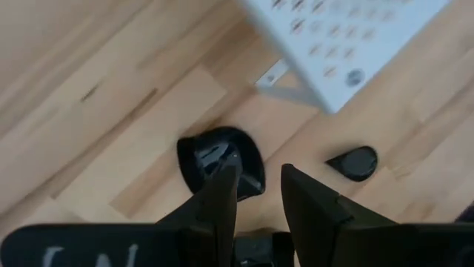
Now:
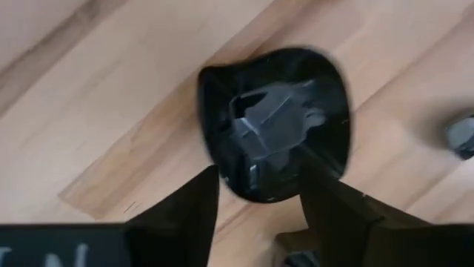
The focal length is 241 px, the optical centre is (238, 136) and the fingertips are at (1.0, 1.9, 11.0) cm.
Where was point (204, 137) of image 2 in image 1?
[182, 174]
